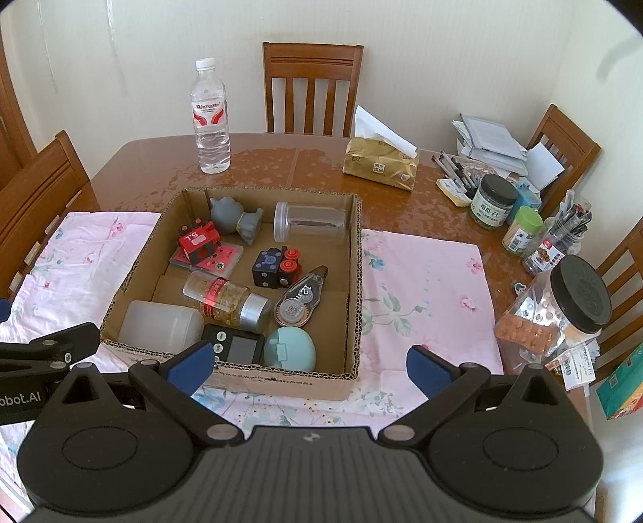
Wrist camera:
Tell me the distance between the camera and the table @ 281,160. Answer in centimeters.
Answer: 55.7 centimetres
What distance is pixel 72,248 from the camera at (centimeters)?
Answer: 40.0 centimetres
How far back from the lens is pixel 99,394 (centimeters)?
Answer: 6.0 centimetres
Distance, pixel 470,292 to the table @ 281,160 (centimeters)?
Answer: 41.6 centimetres
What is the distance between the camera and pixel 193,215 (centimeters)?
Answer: 42.0 centimetres
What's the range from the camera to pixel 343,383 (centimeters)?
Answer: 23.4 centimetres
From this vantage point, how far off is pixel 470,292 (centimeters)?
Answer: 37.8 centimetres
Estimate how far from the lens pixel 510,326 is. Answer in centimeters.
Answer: 32.2 centimetres
